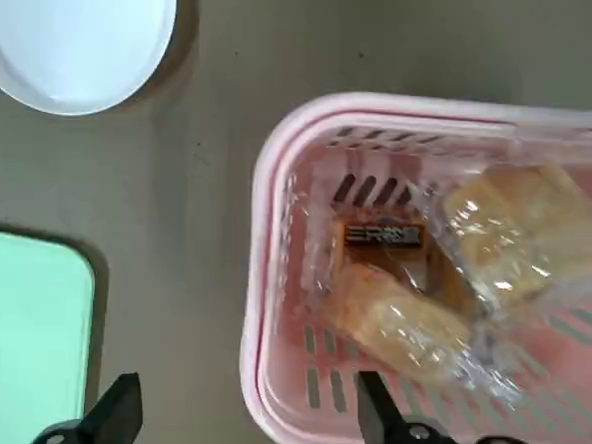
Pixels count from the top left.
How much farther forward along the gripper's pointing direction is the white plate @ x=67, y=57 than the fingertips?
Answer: 19.2cm forward.
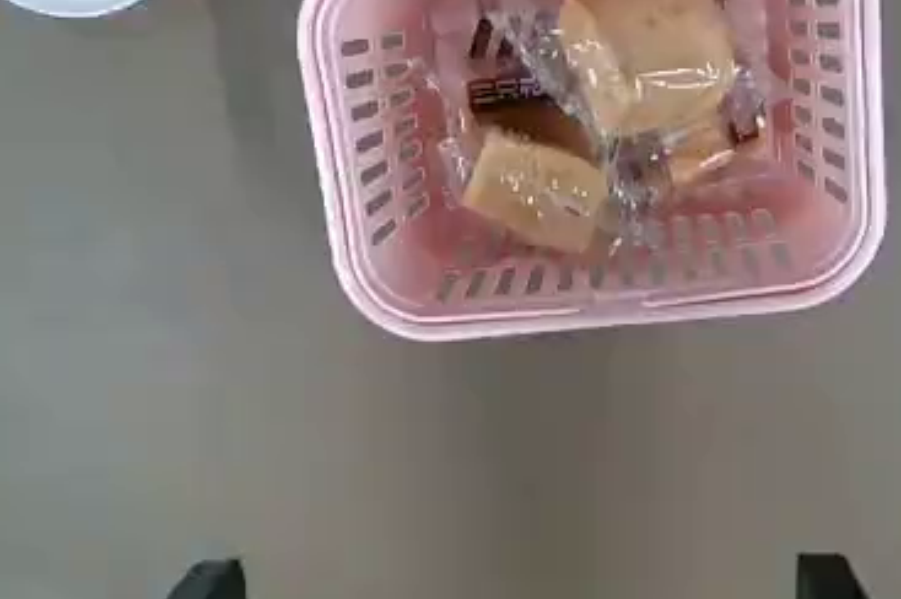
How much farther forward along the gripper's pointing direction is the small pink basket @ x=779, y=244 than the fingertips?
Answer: 36.6cm forward.
